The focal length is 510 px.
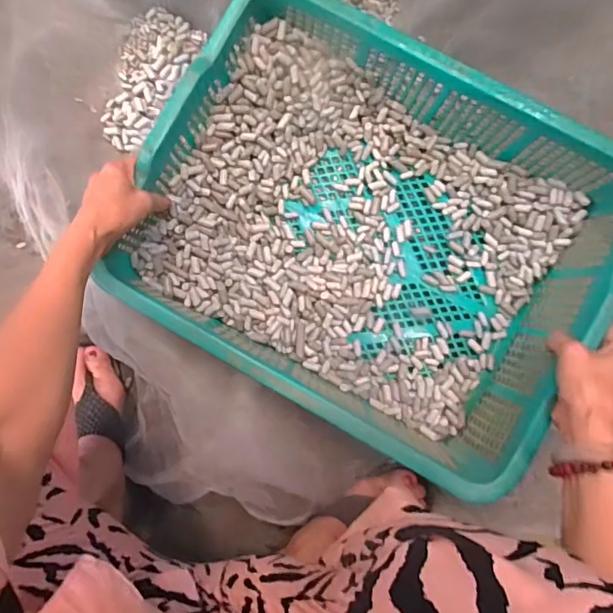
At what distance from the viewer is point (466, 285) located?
0.624 m

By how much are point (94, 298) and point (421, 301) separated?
0.381 meters

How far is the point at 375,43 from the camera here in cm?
50.8

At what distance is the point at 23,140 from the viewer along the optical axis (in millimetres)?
554

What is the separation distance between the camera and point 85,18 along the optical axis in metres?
0.608

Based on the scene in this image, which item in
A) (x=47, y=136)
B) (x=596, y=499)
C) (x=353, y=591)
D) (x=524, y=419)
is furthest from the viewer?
(x=47, y=136)

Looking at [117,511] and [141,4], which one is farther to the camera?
[141,4]

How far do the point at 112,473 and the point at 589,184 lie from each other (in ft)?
2.017

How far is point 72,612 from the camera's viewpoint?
7.23 inches

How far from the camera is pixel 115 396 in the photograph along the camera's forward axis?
0.588m

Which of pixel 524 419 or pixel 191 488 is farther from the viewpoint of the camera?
pixel 191 488

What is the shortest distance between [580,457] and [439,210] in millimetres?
303

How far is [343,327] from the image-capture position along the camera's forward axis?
609mm

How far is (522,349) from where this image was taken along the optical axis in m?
0.597

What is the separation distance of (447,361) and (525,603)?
1.207ft

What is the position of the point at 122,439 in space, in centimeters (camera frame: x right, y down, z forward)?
(-21.8, 15.4, 58.9)

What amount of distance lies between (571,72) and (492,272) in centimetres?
28.9

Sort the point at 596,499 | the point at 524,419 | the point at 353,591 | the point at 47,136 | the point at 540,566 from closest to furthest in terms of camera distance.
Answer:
the point at 540,566, the point at 353,591, the point at 596,499, the point at 524,419, the point at 47,136

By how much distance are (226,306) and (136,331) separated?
10.5 cm

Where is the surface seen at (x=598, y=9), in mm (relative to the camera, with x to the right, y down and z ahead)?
(357, -368, 630)

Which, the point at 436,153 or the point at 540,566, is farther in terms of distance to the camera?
the point at 436,153

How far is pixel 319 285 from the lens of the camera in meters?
0.589

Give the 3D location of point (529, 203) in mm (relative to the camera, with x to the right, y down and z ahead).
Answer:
(255, -122, 598)
